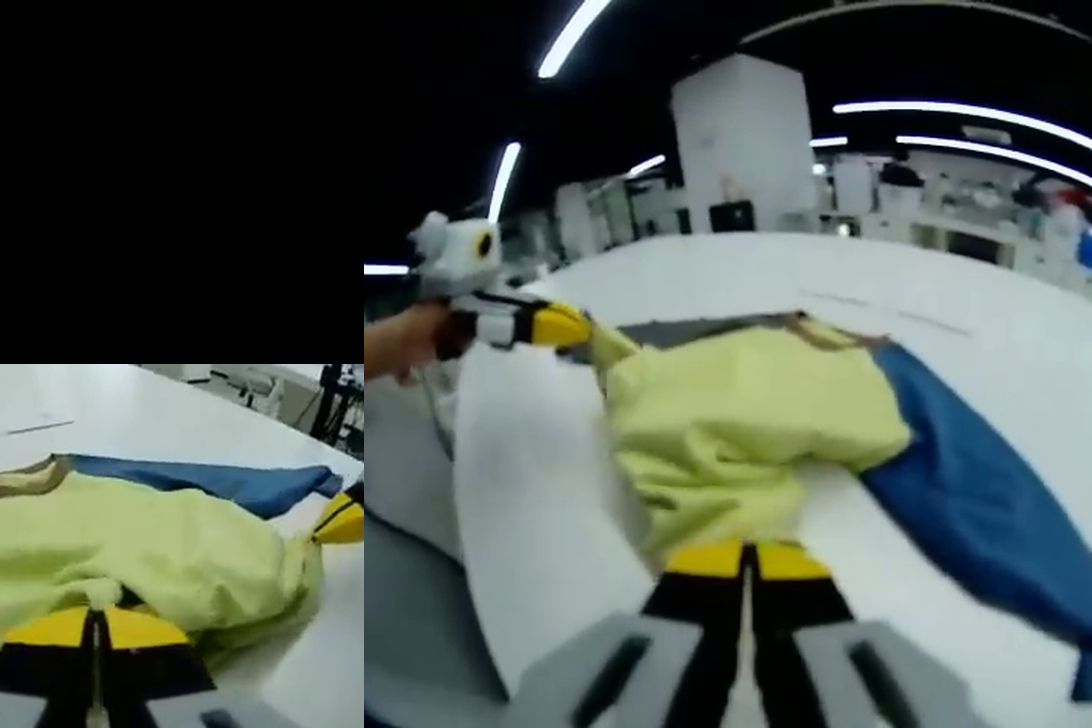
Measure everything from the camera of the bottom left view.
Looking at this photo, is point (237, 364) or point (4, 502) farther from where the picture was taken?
That would be point (237, 364).
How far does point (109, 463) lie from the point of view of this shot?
Its depth is about 403 millimetres.
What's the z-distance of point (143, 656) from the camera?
About 89 millimetres.
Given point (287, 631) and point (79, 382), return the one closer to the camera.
Point (287, 631) is closest.
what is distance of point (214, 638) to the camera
The depth is 230 millimetres.
